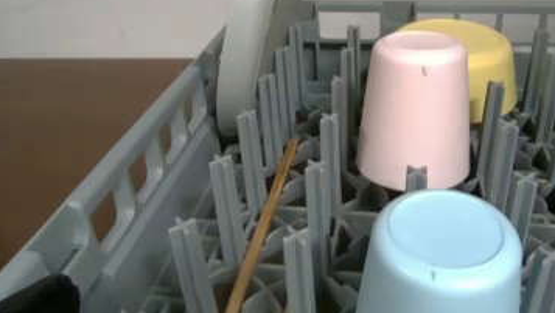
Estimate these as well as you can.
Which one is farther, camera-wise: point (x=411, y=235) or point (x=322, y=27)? Point (x=322, y=27)
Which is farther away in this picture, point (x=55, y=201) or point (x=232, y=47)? Point (x=55, y=201)
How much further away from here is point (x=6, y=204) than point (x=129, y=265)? 141 mm
